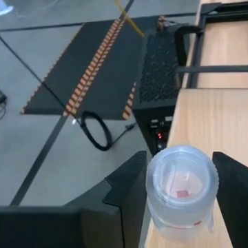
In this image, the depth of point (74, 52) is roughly 2.5 meters.
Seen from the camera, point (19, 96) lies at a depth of 2.3 meters.
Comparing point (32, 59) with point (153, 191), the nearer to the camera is point (153, 191).
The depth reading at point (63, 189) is 1.4 meters.
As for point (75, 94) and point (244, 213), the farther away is point (75, 94).
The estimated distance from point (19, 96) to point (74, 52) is 0.7 meters.
